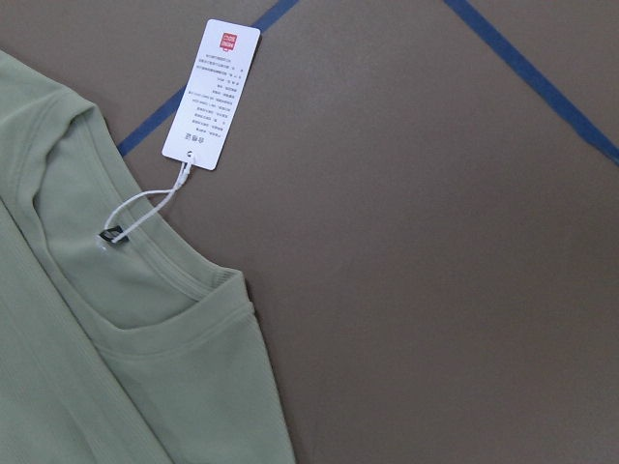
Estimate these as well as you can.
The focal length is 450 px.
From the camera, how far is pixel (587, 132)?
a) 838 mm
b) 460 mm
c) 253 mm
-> c
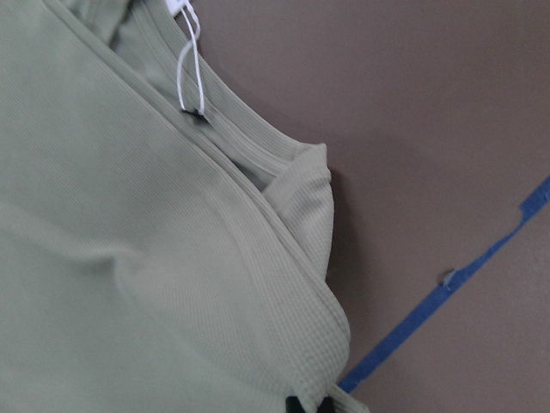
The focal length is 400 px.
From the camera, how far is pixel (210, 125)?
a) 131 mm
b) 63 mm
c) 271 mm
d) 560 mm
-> c
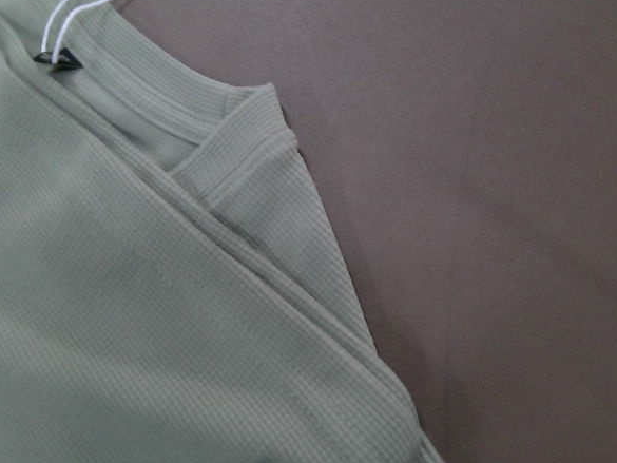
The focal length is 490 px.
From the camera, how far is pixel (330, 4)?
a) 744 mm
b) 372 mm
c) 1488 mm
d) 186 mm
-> d
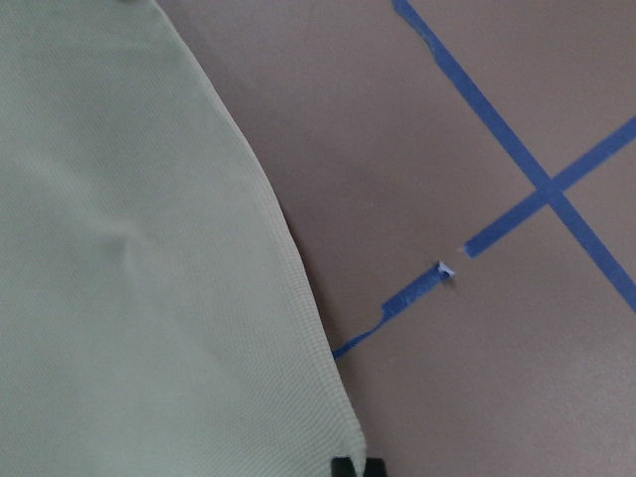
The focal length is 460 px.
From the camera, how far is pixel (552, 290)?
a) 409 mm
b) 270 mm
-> b
